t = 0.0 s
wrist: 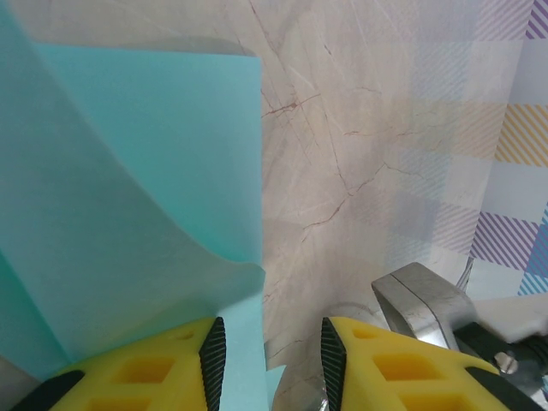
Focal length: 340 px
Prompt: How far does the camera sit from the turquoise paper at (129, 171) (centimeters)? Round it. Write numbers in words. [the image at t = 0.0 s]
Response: six centimetres

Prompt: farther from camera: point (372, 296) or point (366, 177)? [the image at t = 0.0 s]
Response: point (372, 296)

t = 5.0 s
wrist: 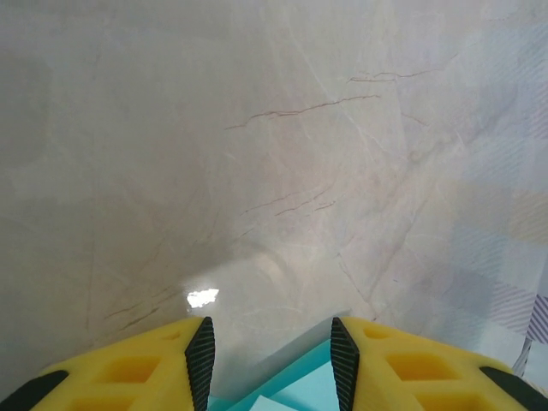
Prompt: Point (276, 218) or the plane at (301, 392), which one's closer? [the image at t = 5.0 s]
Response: point (276, 218)

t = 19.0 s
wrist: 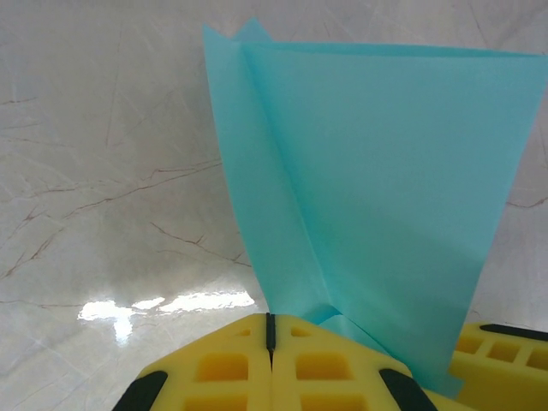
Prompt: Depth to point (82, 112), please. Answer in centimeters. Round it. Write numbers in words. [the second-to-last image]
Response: seven centimetres

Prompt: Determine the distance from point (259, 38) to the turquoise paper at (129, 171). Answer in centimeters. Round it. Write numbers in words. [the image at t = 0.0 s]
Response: five centimetres

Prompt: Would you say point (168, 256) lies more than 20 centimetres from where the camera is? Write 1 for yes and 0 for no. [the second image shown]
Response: 0

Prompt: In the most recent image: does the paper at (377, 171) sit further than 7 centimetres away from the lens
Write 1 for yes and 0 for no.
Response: 1

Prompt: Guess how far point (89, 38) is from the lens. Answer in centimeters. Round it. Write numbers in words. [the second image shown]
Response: seven centimetres

